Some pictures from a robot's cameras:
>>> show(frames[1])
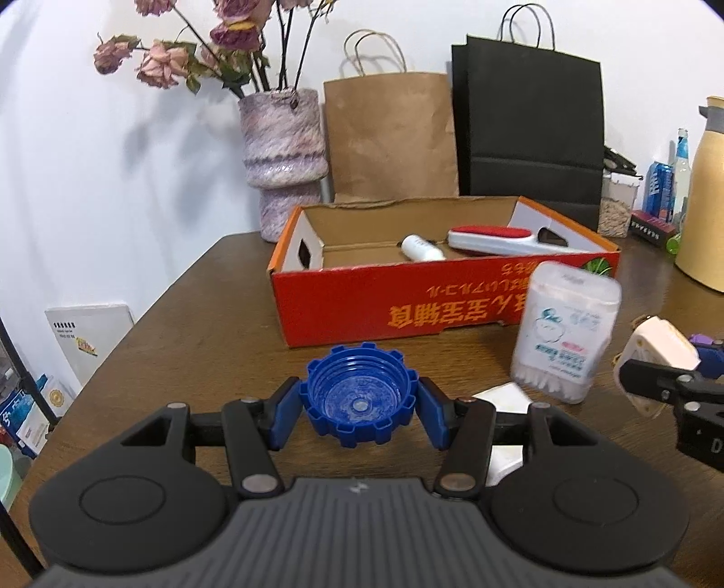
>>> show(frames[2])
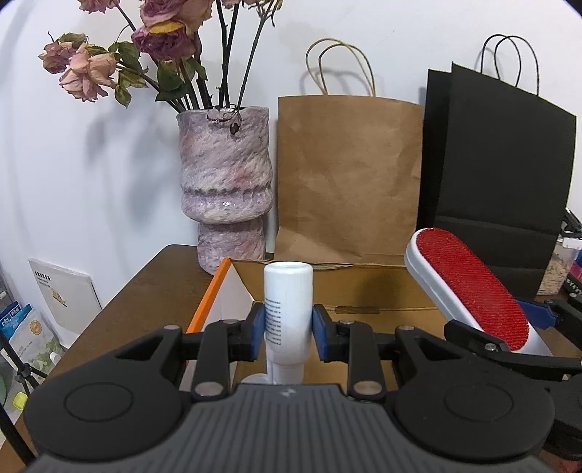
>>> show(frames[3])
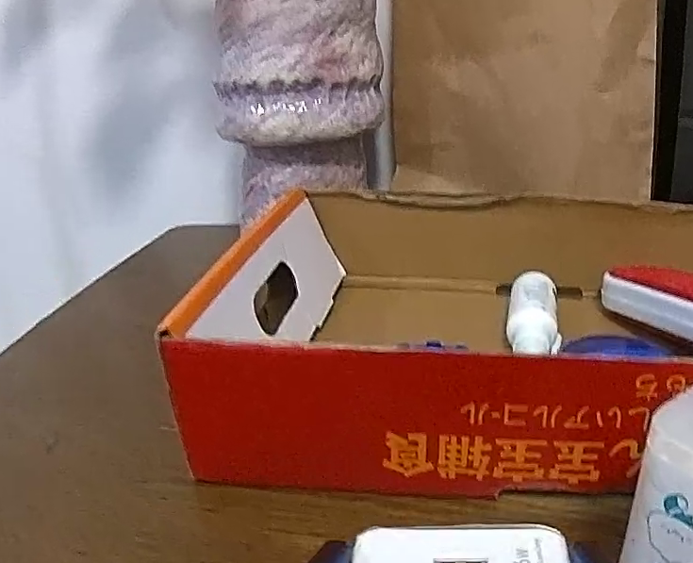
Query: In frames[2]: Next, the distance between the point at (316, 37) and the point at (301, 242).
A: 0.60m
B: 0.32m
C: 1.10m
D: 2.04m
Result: B
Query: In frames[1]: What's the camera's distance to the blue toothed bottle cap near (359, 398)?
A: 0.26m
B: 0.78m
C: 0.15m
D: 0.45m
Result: C
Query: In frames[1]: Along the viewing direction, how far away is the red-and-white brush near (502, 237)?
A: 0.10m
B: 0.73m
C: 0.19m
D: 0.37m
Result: D
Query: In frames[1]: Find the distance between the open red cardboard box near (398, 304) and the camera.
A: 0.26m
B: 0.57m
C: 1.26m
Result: A
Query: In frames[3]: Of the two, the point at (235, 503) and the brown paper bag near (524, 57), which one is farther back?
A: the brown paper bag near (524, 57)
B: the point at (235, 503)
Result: A
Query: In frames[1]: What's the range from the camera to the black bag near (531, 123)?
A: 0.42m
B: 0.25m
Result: A
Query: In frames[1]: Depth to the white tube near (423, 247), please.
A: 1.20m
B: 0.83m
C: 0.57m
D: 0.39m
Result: D
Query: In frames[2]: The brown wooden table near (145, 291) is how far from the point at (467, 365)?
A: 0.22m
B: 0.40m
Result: B
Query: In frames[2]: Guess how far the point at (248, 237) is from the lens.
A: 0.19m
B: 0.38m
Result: B
